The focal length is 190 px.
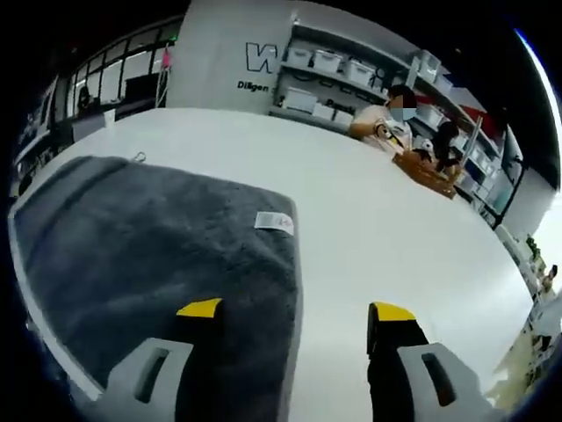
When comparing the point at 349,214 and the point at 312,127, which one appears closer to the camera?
the point at 349,214

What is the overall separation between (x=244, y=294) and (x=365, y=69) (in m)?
2.339

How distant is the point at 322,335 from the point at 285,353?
38 millimetres

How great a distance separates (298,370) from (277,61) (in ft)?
9.468

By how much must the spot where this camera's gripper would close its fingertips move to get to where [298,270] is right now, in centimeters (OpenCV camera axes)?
(-0.3, 0.0, 6.3)

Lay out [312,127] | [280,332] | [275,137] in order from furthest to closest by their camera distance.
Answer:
[312,127] > [275,137] > [280,332]

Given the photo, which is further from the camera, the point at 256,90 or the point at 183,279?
the point at 256,90

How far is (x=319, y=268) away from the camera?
7.89 inches

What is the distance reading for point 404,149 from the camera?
1011mm

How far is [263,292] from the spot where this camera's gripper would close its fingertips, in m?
0.049

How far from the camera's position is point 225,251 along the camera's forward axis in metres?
0.181

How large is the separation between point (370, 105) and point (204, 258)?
2.981 m

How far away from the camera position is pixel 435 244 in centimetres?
30.4

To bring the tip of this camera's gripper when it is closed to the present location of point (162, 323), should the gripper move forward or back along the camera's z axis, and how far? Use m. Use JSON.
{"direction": "back", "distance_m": 0.023}

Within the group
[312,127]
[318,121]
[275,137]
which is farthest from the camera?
[318,121]

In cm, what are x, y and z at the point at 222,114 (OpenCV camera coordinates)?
(-34.1, -51.9, 78.1)

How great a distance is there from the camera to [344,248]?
23.5 cm

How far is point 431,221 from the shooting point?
0.388m

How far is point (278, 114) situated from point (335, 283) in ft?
7.520

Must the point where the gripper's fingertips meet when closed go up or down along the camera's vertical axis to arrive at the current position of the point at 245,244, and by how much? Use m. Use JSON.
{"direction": "up", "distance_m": 0.026}

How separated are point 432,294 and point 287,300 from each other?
219 mm

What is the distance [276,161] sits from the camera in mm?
411

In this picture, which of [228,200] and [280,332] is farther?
[228,200]

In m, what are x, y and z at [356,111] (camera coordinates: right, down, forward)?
(0.974, -1.587, 2.300)

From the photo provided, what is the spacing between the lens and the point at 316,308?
16.1cm

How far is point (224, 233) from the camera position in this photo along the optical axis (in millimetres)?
199

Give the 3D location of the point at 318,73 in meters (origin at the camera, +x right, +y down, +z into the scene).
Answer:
(0.300, -1.565, 1.539)
